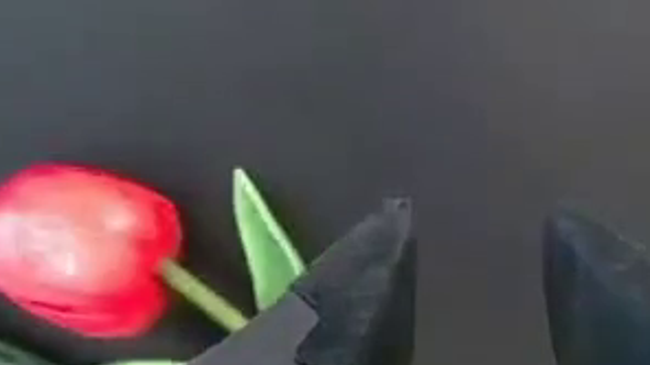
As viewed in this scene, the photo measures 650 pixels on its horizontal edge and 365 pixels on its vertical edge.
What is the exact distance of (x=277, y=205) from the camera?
0.197m

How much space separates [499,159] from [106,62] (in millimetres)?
108

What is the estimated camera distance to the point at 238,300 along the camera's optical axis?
7.90 inches

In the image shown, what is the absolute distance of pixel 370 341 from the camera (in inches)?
2.57

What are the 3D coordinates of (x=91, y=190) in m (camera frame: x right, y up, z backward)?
(-0.053, -0.001, -0.172)

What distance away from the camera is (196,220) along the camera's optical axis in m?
0.198

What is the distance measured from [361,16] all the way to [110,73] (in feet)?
0.222

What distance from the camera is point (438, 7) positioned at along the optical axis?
0.188 metres

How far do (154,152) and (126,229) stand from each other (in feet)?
0.112

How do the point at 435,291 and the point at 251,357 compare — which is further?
the point at 435,291

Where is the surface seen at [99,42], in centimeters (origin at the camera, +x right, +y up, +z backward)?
(-5.9, 3.7, -19.4)

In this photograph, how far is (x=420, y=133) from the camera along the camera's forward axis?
19.3 cm

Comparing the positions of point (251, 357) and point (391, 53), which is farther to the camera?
point (391, 53)

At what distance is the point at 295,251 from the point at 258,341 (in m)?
0.130

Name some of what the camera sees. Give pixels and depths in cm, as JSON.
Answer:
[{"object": "red bud", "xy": [75, 247], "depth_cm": 16.6}, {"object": "green leaf", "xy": [271, 240], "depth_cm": 18.8}]

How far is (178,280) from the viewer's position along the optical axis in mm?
179

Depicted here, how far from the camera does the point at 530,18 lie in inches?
7.35
